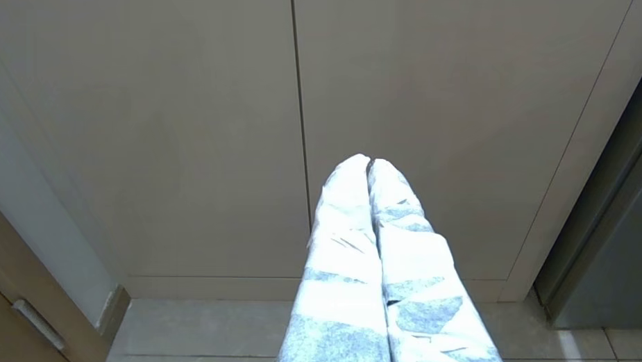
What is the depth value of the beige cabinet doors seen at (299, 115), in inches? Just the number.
30.1
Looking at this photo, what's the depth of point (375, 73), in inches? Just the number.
27.8
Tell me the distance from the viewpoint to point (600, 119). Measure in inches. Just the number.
29.6
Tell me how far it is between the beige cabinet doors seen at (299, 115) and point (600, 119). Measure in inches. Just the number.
19.7
